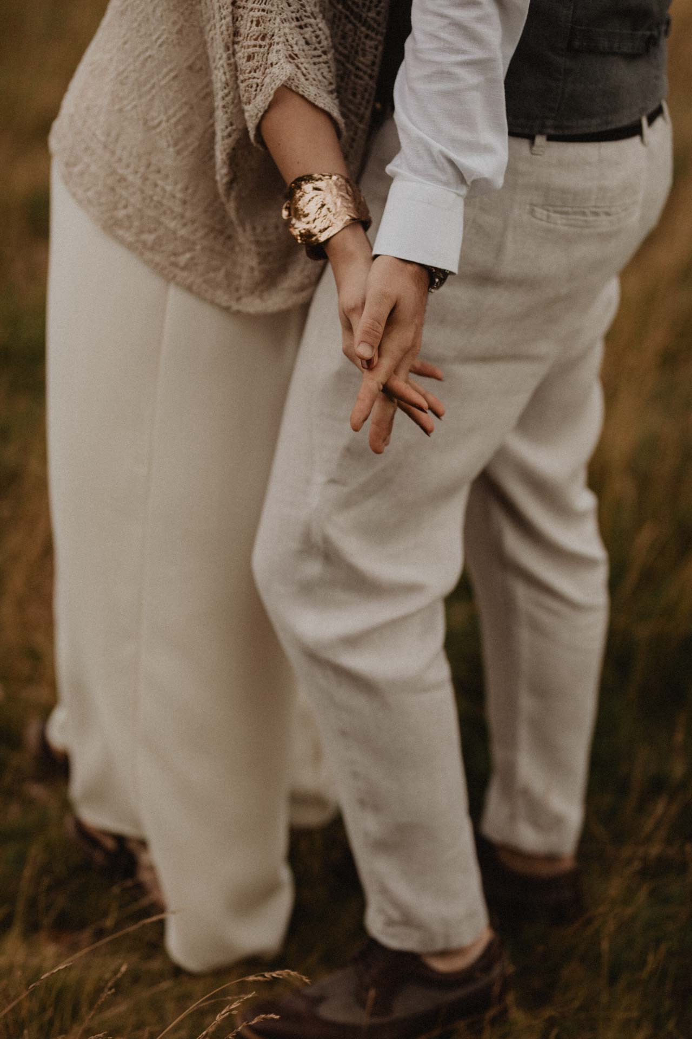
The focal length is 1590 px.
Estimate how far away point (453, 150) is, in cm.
145.5
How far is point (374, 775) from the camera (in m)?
1.796
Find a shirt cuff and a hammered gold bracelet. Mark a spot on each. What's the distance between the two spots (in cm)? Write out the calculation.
Shirt cuff: at (421, 224), depth ≈ 146.4 cm
Hammered gold bracelet: at (323, 209), depth ≈ 151.2 cm
Gap across the image ≈ 9.5 cm
Depth gap = 151.2 − 146.4 = 4.8 cm
Distance = √(gap across the image² + depth gap²) = √(9.5² + 4.8²) = 10.6 cm
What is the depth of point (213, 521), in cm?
186.9
